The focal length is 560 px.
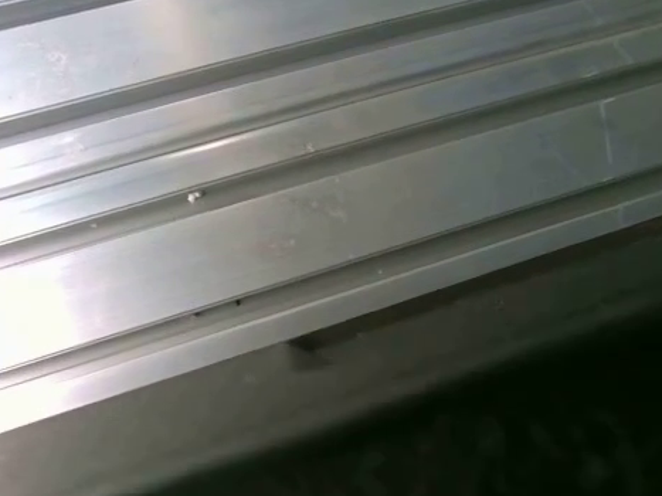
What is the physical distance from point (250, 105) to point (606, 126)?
139 mm

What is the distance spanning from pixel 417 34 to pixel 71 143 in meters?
0.130

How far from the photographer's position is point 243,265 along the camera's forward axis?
0.664 feet

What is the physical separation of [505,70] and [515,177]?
0.041 metres

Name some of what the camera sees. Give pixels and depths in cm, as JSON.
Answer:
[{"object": "ribbed metal table", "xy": [319, 210], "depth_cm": 20.7}]

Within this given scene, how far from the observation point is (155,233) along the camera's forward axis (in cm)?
19.9

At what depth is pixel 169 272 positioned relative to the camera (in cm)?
19.9

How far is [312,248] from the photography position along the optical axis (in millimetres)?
206

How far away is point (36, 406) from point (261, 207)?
10.4 centimetres

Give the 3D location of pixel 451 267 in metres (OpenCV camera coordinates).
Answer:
(0.047, 0.007, 0.215)

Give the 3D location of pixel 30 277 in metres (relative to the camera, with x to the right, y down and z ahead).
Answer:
(-0.103, 0.010, 0.193)

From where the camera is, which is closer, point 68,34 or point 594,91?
point 68,34

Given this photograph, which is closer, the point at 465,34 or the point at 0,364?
the point at 0,364

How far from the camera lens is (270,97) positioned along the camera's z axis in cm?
20.5

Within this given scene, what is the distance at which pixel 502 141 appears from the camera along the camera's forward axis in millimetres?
215

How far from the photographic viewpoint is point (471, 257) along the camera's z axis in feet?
0.710

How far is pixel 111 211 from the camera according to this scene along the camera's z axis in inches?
7.75
